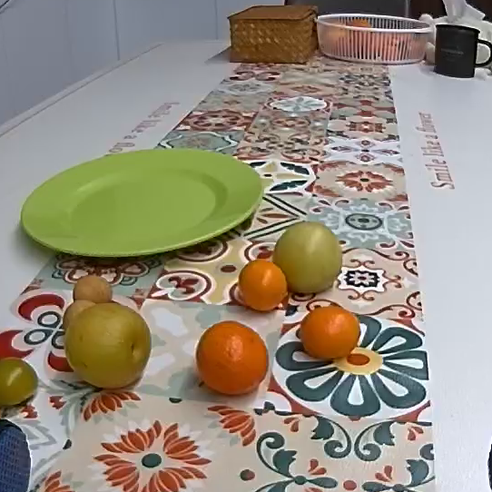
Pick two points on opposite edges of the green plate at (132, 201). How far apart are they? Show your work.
Real span ≈ 21.9 cm
Opposite edges: (21, 215), (262, 190)
Apparent span = √((262 − 21)² + (215 − 190)²) = 242 px
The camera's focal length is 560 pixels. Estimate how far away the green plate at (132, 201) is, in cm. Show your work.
Distance from the camera = focal length × real span ÷ apparent span = 560 × 21.9 ÷ 242 = 50.7 cm
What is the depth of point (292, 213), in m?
0.502
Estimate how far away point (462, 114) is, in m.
0.781
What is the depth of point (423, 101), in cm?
83.7
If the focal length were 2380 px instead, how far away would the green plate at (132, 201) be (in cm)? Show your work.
Distance from the camera = focal length × real span ÷ apparent span = 2380 × 21.9 ÷ 242 = 215.4 cm
